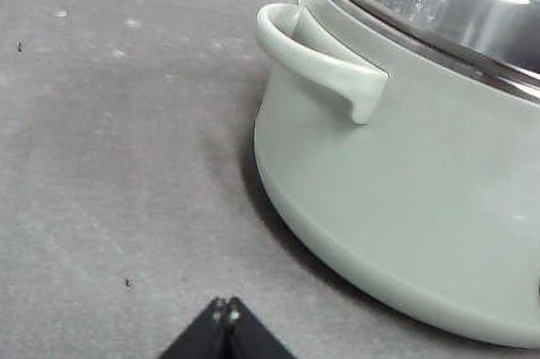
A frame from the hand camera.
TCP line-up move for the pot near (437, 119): 0.084m to the right, 0.023m up.
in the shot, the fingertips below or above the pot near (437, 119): Below.
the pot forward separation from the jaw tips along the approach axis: 0.108m.
